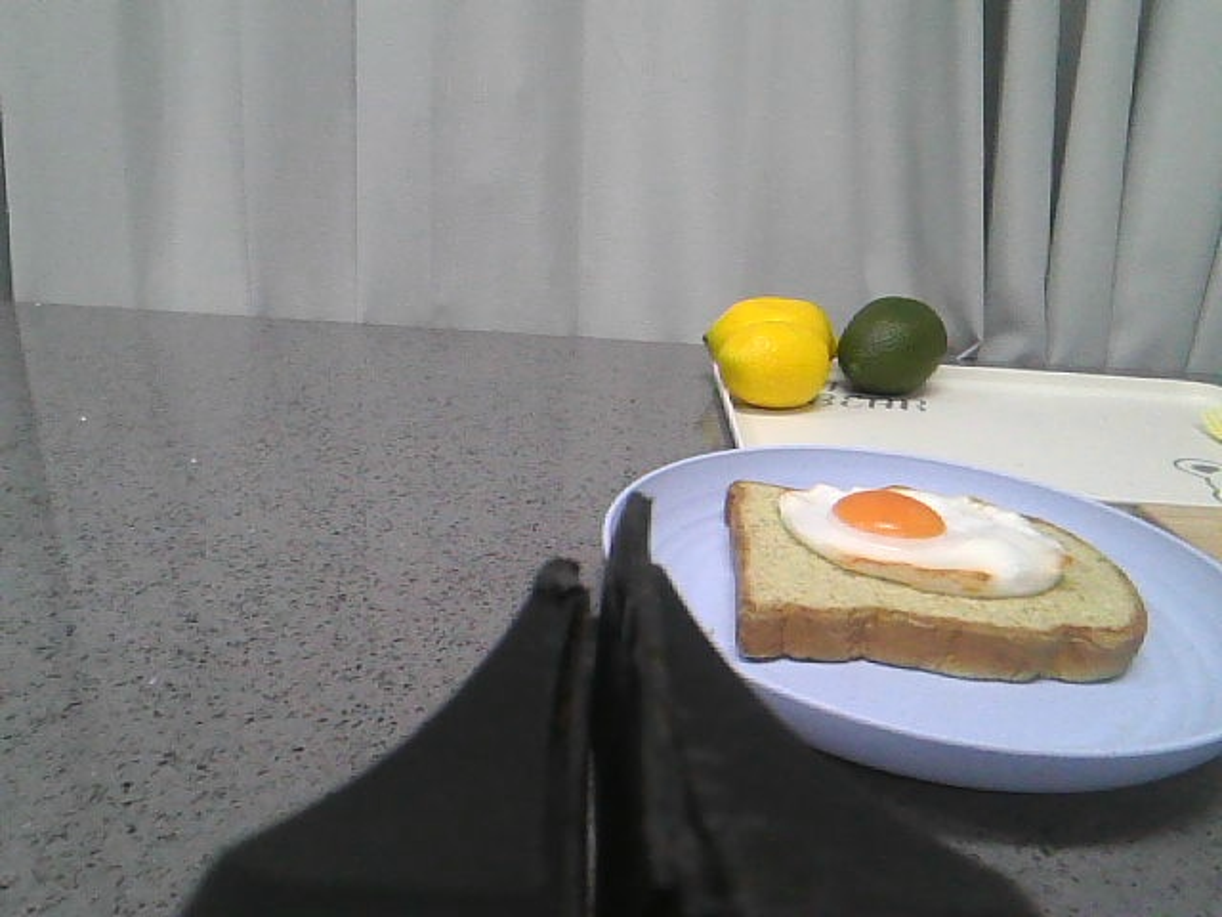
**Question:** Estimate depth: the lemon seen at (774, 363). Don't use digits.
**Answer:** fifty-eight centimetres

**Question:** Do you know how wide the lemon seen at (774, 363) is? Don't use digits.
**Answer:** seven centimetres

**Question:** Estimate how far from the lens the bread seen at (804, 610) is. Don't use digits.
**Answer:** thirty-one centimetres

